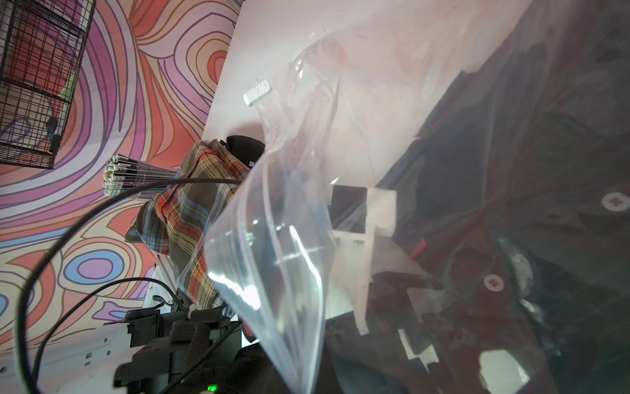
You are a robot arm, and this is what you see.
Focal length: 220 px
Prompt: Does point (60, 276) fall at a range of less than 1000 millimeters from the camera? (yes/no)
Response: yes

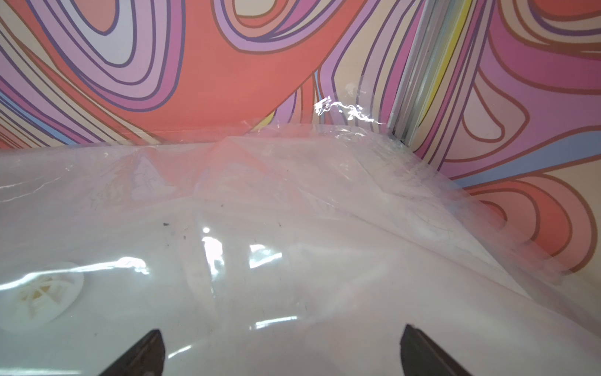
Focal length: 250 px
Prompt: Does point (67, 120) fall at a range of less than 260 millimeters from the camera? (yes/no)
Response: no

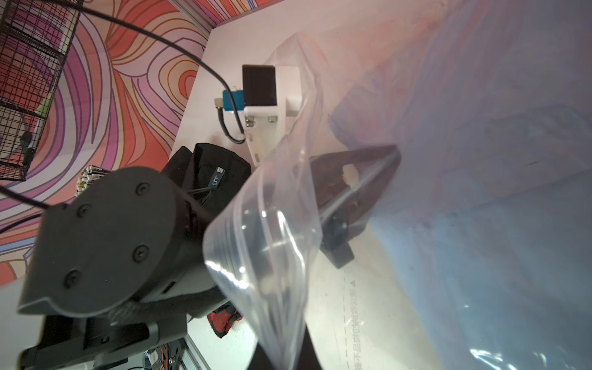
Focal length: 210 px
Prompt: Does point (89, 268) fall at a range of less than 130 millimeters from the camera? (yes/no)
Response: yes

